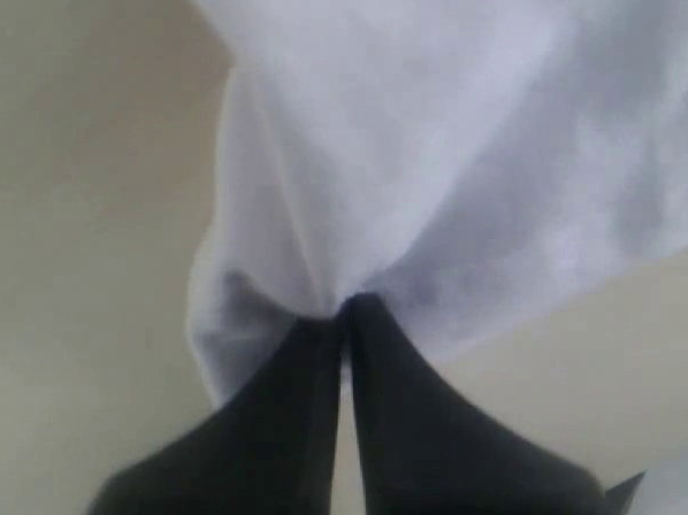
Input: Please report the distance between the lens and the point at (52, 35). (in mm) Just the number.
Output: 86
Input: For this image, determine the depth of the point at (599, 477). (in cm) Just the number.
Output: 19.6
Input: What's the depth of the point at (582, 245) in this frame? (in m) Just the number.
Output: 0.130
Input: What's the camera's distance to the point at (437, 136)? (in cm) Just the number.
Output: 10.9
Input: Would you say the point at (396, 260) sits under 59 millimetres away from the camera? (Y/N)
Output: N
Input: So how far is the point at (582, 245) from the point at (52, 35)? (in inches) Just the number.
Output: 4.5
